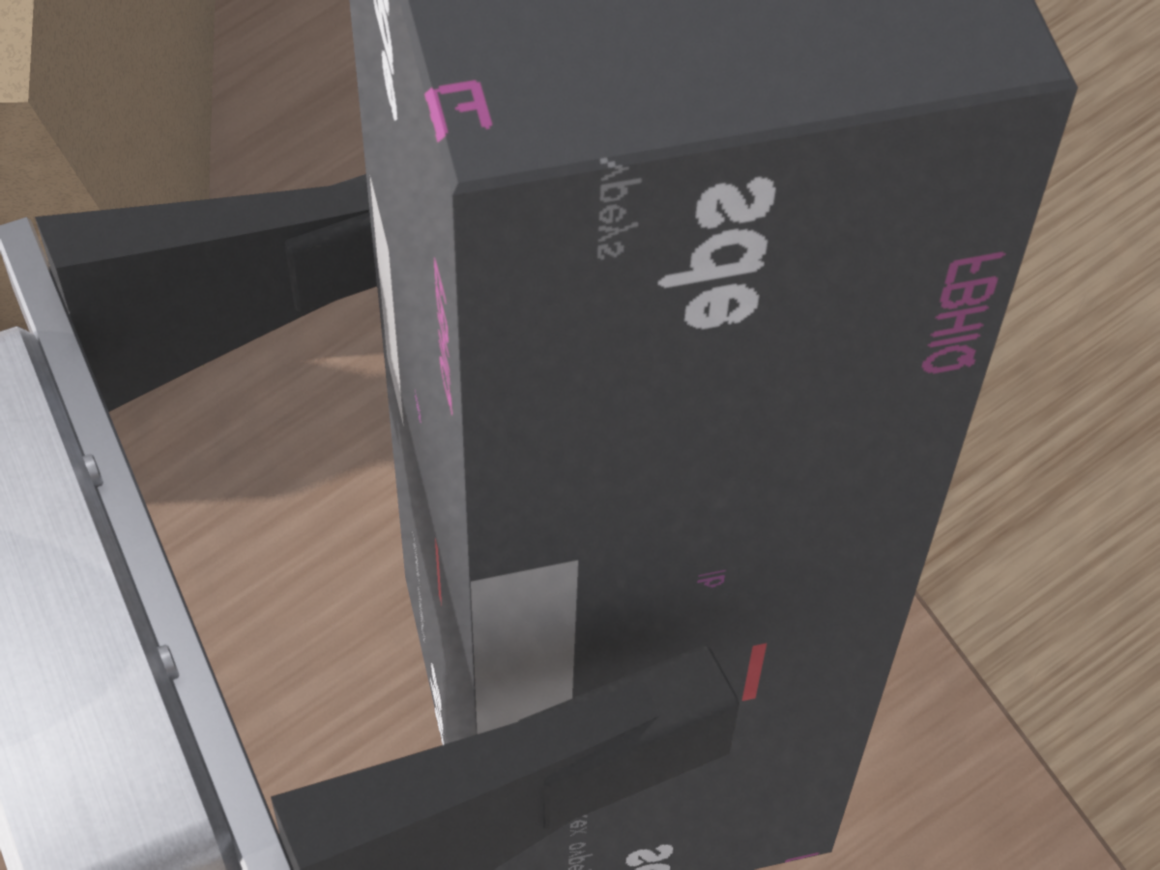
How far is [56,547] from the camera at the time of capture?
29.3 cm

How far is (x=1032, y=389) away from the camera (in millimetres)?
1660

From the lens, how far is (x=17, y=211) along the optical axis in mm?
575

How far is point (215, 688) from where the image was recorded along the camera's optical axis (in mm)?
286

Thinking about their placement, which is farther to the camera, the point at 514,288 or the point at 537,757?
the point at 537,757

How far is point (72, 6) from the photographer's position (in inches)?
21.65

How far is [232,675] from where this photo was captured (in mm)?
690

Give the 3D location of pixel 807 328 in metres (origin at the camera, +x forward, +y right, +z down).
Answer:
(0.245, 0.027, -0.013)

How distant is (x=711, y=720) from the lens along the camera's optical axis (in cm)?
28.6

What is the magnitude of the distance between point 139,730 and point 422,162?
0.093m

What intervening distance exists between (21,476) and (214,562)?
1.328 ft

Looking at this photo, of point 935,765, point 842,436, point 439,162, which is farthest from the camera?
point 935,765

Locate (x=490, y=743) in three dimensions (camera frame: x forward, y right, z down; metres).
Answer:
(0.277, -0.012, 0.041)

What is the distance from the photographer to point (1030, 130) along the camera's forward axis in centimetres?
22.4

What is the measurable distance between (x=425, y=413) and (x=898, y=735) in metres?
0.419

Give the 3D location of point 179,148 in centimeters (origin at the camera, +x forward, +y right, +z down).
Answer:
(68.5, -13.1, -9.4)

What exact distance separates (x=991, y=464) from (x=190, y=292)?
137.2 centimetres

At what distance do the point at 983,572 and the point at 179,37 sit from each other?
1061mm

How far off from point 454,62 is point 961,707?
0.501m

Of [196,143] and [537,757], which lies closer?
[537,757]

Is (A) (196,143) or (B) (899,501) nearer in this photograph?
(B) (899,501)

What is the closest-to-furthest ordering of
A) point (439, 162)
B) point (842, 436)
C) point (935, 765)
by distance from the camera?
point (439, 162) → point (842, 436) → point (935, 765)

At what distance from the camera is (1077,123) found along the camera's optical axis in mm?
1718
